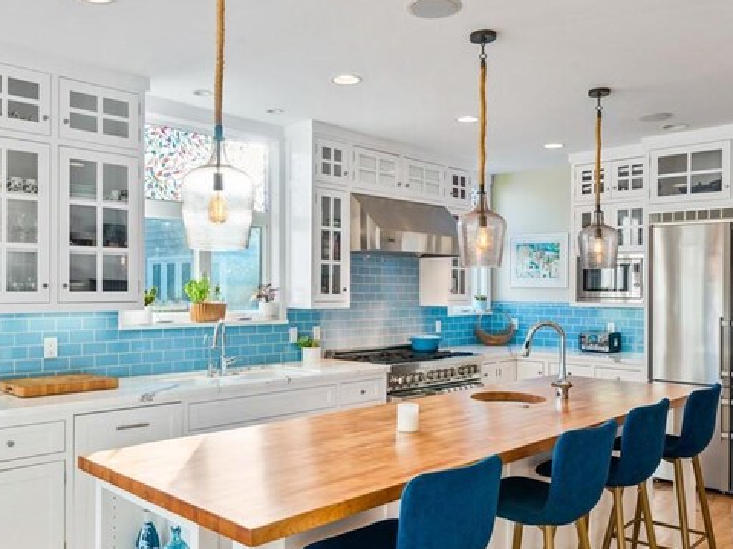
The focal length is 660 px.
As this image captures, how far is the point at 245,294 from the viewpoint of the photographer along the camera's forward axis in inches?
187

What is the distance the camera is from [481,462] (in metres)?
1.77

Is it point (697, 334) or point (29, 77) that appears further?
point (697, 334)

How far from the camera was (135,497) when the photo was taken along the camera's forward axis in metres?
1.86

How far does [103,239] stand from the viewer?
355 cm

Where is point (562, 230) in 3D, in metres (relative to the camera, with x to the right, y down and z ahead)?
(1.85, -0.42, 6.30)

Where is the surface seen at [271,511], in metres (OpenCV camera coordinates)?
(-0.23, 0.58, 1.59)

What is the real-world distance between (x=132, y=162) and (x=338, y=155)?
168 centimetres

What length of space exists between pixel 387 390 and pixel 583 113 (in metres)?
2.32

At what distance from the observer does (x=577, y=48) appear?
3.23 m

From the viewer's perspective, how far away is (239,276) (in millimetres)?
4723

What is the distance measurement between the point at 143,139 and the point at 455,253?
2.93m

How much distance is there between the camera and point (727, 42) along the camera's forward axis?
3.17 meters

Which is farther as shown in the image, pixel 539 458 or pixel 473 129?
pixel 473 129

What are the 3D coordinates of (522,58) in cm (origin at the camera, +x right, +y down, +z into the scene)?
(78, -108, 337)

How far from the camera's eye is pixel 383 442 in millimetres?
2329

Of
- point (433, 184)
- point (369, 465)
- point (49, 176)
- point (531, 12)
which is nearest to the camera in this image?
point (369, 465)

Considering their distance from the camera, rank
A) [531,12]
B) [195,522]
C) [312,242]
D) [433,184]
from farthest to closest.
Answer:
[433,184] > [312,242] > [531,12] > [195,522]

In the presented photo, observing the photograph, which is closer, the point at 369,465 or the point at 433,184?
the point at 369,465

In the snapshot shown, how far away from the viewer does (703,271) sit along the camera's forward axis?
483 centimetres

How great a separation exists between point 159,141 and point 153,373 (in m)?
1.49

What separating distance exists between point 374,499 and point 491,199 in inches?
214

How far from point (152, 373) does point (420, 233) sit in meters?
2.37
